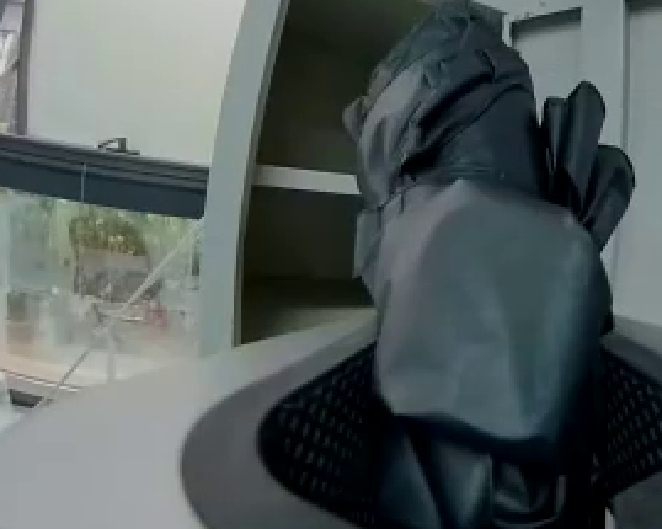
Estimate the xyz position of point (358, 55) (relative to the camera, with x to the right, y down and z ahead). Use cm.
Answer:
(3.3, -41.0, 67.1)

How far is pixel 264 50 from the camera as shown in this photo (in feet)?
1.000

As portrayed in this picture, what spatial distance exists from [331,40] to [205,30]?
2.112ft

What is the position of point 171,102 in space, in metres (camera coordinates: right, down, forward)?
(-0.524, -0.464, 1.121)

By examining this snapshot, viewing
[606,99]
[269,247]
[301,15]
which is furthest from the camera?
[269,247]

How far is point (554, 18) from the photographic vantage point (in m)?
0.272

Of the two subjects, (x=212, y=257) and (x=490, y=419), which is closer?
(x=490, y=419)

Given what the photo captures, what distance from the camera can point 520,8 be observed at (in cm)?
31.6

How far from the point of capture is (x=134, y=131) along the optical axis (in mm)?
1151

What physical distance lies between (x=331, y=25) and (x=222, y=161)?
1.136ft

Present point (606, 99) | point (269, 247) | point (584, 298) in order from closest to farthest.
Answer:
point (584, 298), point (606, 99), point (269, 247)

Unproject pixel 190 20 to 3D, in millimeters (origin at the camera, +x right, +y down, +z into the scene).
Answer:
(-483, -694, 1019)

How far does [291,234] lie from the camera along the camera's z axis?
0.744 metres

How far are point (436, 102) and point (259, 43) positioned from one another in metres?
0.273

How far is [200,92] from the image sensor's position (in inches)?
43.88

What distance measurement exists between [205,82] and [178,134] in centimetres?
18.1

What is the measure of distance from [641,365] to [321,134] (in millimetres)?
713

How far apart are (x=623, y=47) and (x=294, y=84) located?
23.48 inches

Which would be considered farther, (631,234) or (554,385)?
(631,234)

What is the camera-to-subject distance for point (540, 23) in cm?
29.0

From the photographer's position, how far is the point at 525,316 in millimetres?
78

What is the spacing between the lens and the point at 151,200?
993mm

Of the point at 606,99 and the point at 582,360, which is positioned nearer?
the point at 582,360
